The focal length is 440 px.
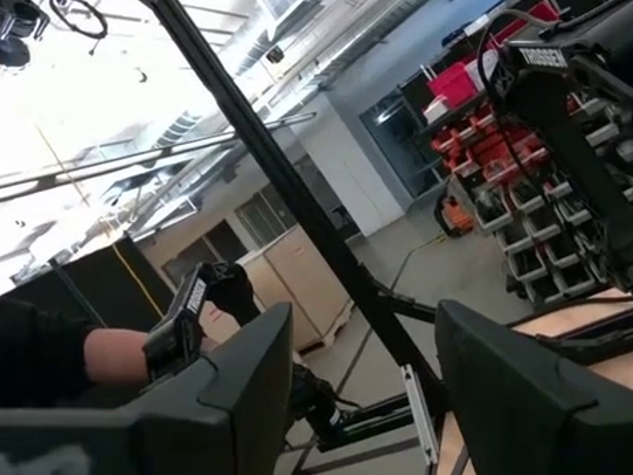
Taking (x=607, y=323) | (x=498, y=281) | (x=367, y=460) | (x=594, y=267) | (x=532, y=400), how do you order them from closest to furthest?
(x=532, y=400) < (x=607, y=323) < (x=594, y=267) < (x=367, y=460) < (x=498, y=281)

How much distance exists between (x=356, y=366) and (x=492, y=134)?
6.795 feet

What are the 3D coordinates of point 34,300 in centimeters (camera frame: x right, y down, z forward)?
(-135.4, 30.2, 211.8)

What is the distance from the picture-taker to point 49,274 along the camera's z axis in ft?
7.308

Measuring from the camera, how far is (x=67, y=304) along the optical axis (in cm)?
221.6

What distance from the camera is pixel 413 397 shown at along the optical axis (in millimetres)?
711

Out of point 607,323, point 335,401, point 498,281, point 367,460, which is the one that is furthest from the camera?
point 498,281

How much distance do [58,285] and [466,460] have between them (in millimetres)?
2218

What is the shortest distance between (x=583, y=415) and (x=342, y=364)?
12.144ft

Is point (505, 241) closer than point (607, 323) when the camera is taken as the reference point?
No

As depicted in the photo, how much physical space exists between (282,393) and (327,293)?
442.0 cm

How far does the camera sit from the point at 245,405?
0.064 metres

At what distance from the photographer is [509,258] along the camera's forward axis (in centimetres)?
223.6

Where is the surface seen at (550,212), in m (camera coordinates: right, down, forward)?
(1.108, -0.116, 2.082)

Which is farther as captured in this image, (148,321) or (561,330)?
(148,321)

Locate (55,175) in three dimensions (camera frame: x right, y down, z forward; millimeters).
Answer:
(-1756, -413, 2979)

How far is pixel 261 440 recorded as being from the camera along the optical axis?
2.90 inches

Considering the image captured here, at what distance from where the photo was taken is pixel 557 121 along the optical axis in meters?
0.561

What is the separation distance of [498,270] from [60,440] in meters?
3.504

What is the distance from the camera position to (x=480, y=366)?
0.264 feet

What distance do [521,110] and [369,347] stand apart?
10.618 feet

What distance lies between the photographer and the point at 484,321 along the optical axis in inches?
3.59
